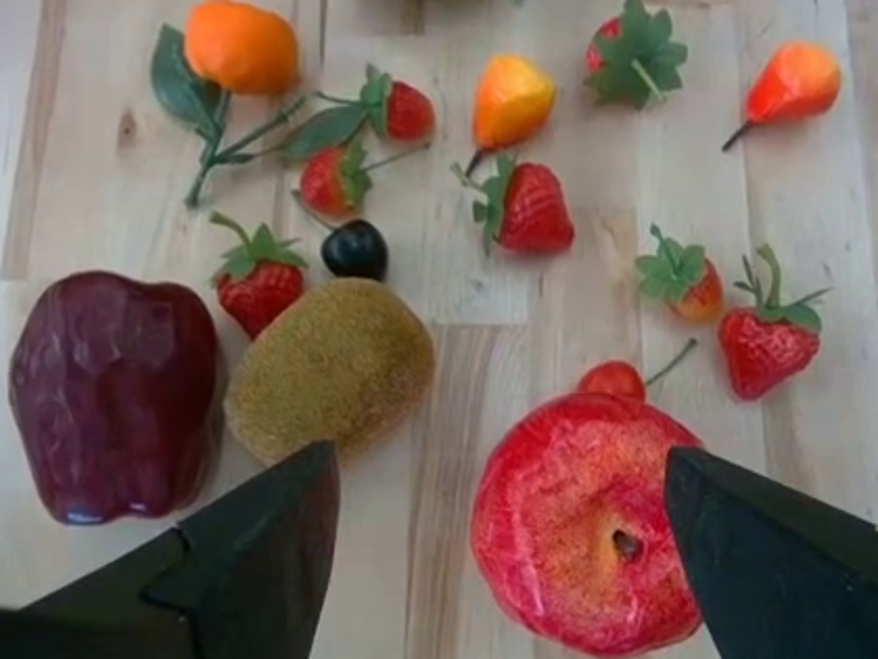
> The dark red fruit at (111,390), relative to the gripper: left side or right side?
left
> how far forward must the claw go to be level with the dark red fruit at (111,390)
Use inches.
3.7
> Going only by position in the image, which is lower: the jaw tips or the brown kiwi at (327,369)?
the jaw tips
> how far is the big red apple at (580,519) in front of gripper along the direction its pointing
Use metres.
0.061
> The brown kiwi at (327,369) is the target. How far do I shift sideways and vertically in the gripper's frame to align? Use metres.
left: 0.046, down: 0.021
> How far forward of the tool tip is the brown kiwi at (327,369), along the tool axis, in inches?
3.9
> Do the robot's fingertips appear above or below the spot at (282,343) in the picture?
below
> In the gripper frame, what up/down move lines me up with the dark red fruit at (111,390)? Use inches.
down: 1.0
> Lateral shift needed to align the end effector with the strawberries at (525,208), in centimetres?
right: 1.9
